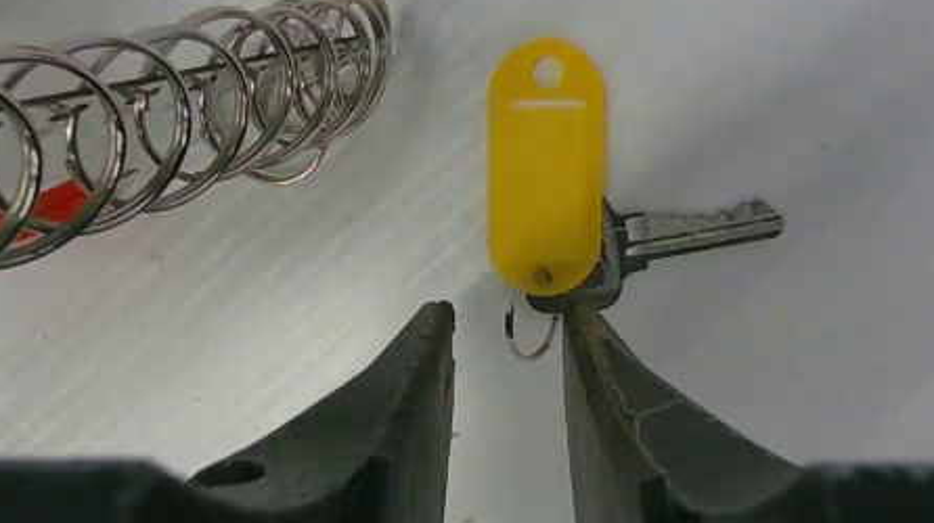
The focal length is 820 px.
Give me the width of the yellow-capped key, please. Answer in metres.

0.022 m

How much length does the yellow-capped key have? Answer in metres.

close to 0.049 m

